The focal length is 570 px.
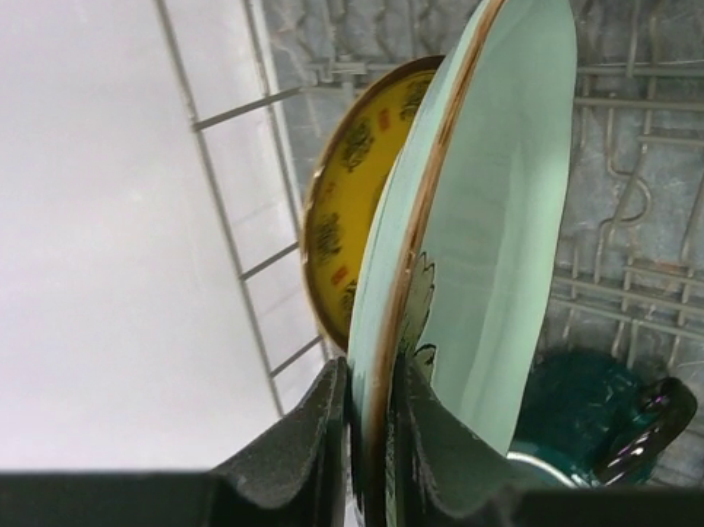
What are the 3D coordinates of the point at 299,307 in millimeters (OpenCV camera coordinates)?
(-44, 39, 493)

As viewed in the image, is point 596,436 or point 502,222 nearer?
point 502,222

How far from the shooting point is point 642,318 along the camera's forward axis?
303mm

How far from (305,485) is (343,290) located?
199 millimetres

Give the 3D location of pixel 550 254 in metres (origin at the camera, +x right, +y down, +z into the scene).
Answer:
(0.083, -0.004, 0.235)

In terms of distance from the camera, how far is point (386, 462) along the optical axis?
0.115 m

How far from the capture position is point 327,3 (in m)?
0.345

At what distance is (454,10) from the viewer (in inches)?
11.70

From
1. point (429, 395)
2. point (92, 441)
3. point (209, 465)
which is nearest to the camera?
point (429, 395)

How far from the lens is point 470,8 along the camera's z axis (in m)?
0.291

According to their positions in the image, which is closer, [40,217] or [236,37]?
[40,217]

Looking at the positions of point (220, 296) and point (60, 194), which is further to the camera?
point (220, 296)

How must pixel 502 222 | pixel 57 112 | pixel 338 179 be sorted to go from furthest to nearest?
1. pixel 57 112
2. pixel 338 179
3. pixel 502 222

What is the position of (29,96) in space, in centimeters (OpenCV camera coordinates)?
(-17.4, -9.0, 32.0)

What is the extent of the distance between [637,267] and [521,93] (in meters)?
0.150

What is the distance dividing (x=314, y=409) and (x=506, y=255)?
0.127m

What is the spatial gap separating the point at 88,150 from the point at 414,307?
0.871ft

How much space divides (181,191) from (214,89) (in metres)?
0.073

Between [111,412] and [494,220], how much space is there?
0.316 meters

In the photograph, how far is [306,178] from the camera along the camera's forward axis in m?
0.427

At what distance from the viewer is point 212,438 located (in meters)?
0.471

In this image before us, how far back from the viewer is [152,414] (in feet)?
1.384

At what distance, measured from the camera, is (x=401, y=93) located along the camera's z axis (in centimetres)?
24.9
